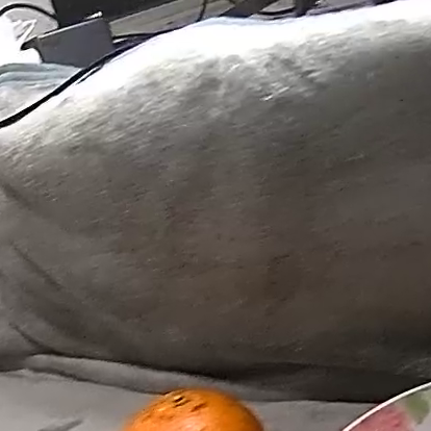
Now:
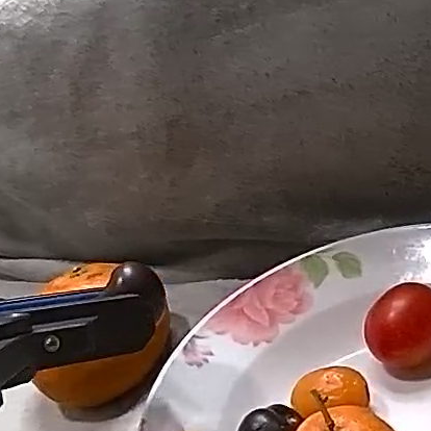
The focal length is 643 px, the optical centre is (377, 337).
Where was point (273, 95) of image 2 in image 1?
[382, 243]
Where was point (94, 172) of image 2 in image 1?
[182, 293]
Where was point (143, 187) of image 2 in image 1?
[235, 313]
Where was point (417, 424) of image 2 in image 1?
out of view
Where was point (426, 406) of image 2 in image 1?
out of view
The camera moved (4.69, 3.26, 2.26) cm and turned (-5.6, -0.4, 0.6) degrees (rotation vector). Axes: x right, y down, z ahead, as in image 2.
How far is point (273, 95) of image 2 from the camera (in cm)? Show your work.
In image 1: (382, 243)
Lens distortion: too large to triangulate
Depth by eye: about 25.2 cm
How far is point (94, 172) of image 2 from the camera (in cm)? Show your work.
In image 1: (182, 293)
Lens distortion: too large to triangulate
Depth by eye: about 31.1 cm
